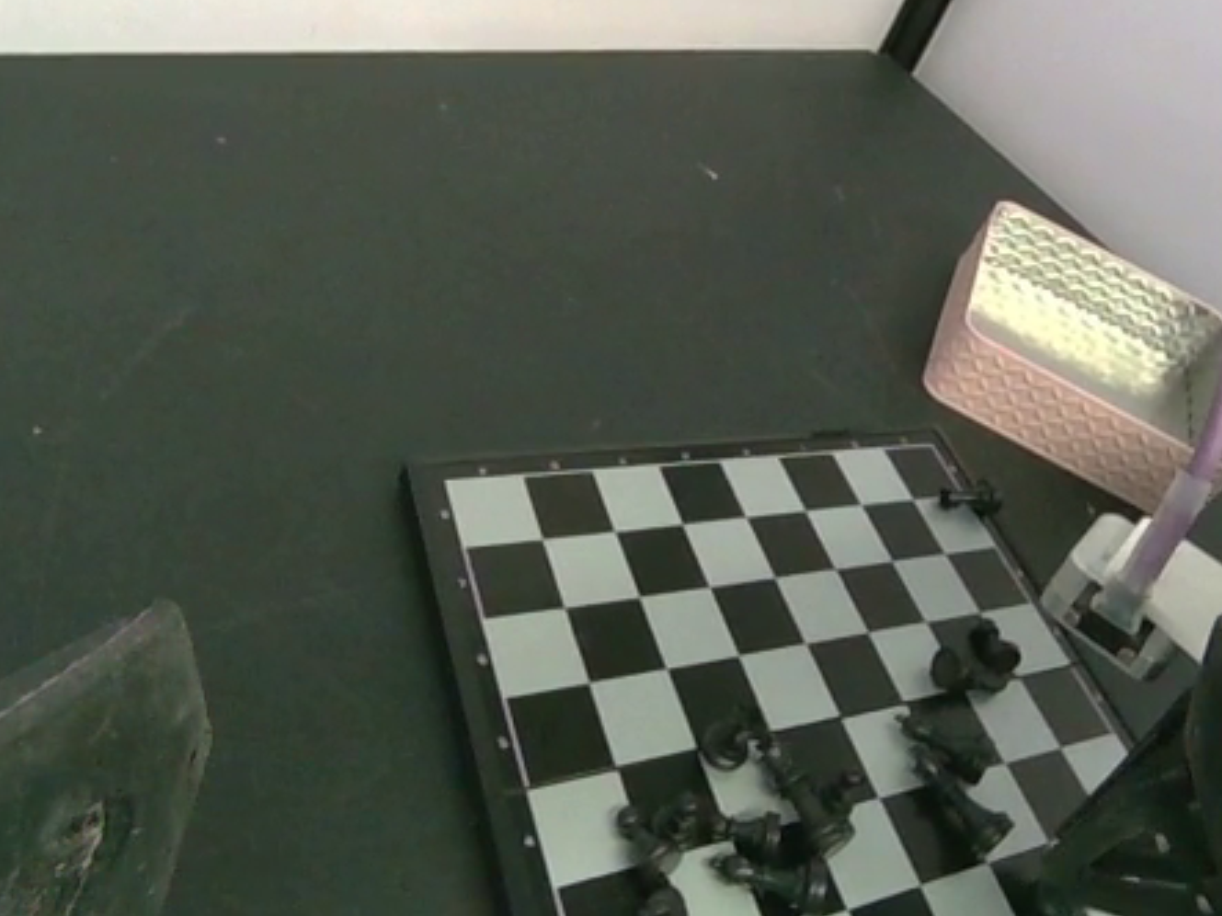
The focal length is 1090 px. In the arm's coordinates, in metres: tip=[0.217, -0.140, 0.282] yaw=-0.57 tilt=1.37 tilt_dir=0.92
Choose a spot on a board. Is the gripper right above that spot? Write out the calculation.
Board: pixel (630, 594)
Where the gripper would land: below the image
Offset right in the image ≈ 0.062 m
Offset up in the image ≈ 0.212 m
Image right, in the arm's axes = (cos(yaw), sin(yaw)) = (cos(-0.57), sin(-0.57)) = (0.842, -0.540)
Image up, in the arm's axes = (-sin(yaw), cos(yaw)) = (0.540, 0.842)
Move = offset right · image right + offset up · image up = 0.062 · (0.842, -0.540) + 0.212 · (0.540, 0.842) = (0.167, 0.145) m
New position = tip + move = (0.217, -0.140) + (0.167, 0.145) = (0.384, 0.005) m
Length of the move = √(0.167² + 0.145²) = 0.221 m
Lined up (within 0.02 m)? 0.221 ≥ 0.02, so no
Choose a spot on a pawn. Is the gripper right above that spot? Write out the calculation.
Pawn: pixel (804, 889)
Where the gripper would land: below the image
Offset right in the image ≈ 0.123 m
Offset up in the image ≈ 0.103 m
Image right, in the arm's axes = (cos(yaw), sin(yaw)) = (cos(-0.57), sin(-0.57)) = (0.842, -0.540)
Image up, in the arm's axes = (-sin(yaw), cos(yaw)) = (0.540, 0.842)
Move = offset right · image right + offset up · image up = 0.123 · (0.842, -0.540) + 0.103 · (0.540, 0.842) = (0.159, 0.020) m
New position = tip + move = (0.217, -0.140) + (0.159, 0.020) = (0.376, -0.120) m
Length of the move = √(0.159² + 0.020²) = 0.160 m
Lined up (within 0.02 m)? 0.160 ≥ 0.02, so no
